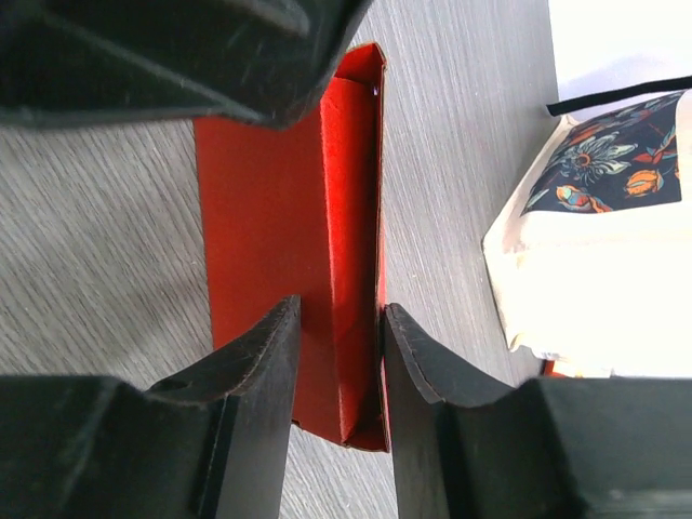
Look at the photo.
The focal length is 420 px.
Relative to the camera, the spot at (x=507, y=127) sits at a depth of 44 centimeters.
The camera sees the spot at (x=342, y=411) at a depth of 14 centimeters.
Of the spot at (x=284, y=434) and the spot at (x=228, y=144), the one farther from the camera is the spot at (x=228, y=144).
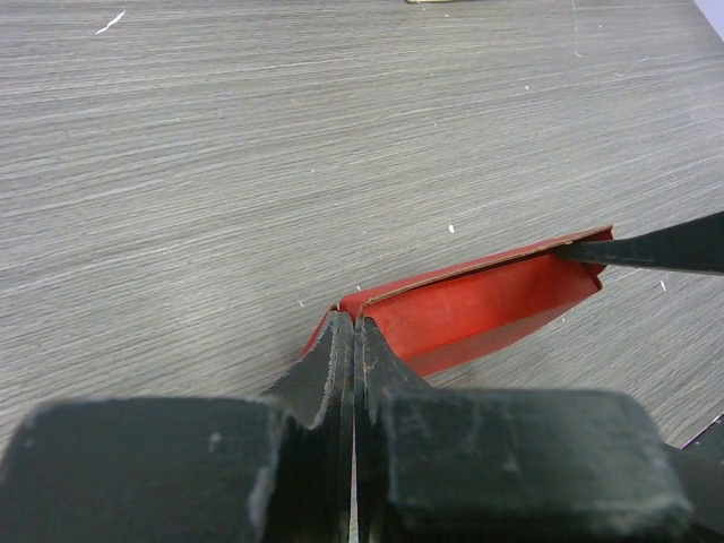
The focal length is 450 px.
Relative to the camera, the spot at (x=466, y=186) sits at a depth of 31 centimeters.
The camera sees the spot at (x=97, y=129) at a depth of 23 centimeters.
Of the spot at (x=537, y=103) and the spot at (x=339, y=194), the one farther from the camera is the spot at (x=537, y=103).
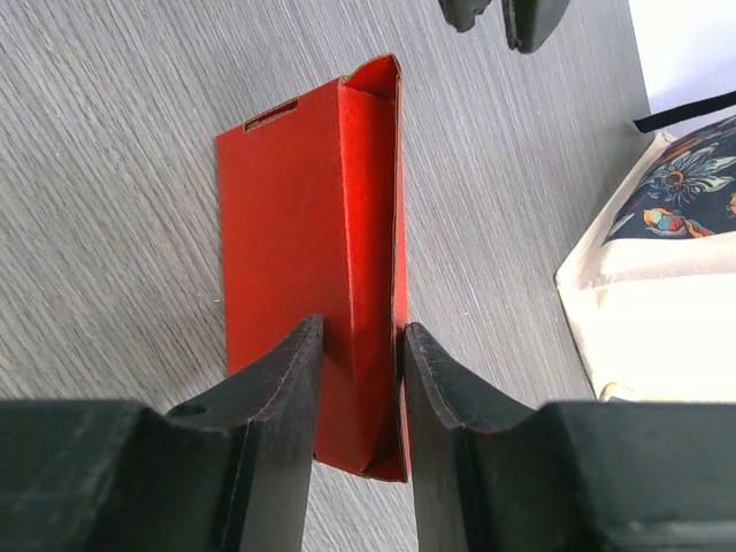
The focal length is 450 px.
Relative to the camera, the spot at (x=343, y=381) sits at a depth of 14 centimeters.
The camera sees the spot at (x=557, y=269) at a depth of 38 centimeters.
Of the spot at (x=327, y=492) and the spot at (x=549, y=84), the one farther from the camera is the spot at (x=549, y=84).
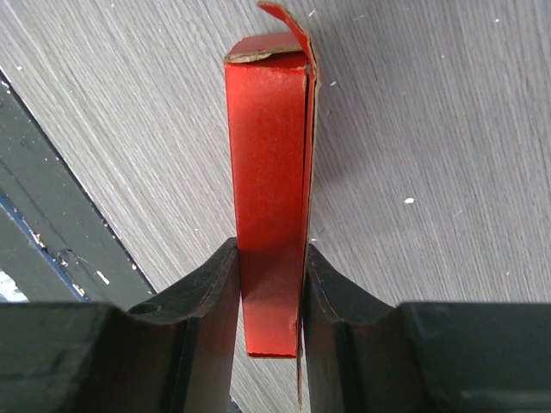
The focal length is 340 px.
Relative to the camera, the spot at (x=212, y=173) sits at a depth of 20 centimeters.
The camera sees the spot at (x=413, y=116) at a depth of 18 centimeters.
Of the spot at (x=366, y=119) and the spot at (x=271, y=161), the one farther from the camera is the spot at (x=366, y=119).
